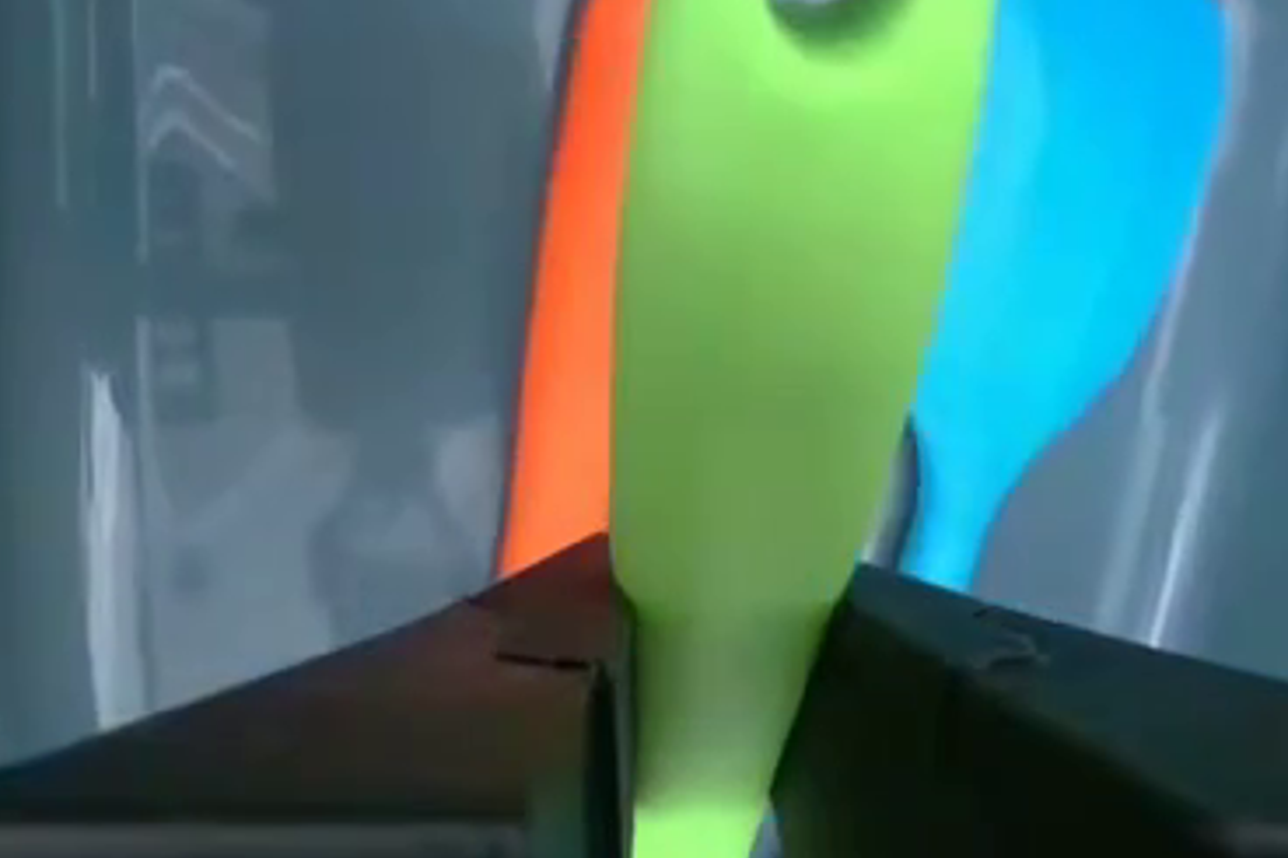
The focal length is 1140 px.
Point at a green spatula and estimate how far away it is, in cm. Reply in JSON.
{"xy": [803, 106], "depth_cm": 5.8}
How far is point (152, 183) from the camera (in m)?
0.127
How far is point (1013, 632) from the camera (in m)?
0.071
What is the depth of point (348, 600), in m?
0.146
